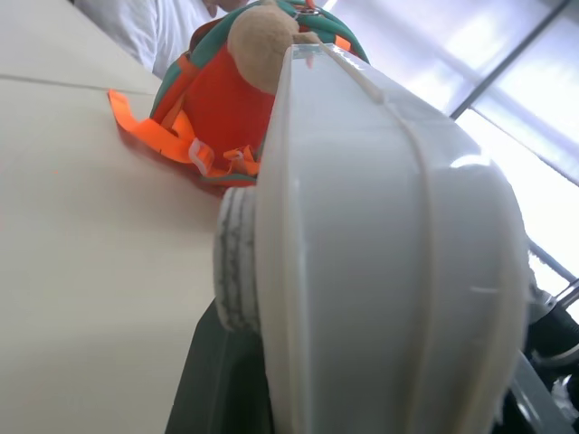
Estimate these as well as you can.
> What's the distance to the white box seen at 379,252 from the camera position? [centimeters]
5.3 centimeters.
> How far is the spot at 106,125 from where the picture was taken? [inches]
12.6 inches.
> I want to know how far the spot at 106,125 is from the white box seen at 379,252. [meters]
0.334 meters.
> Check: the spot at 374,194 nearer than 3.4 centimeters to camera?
No.
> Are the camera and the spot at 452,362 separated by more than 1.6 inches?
Yes.
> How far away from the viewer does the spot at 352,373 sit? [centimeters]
5.2 centimeters.
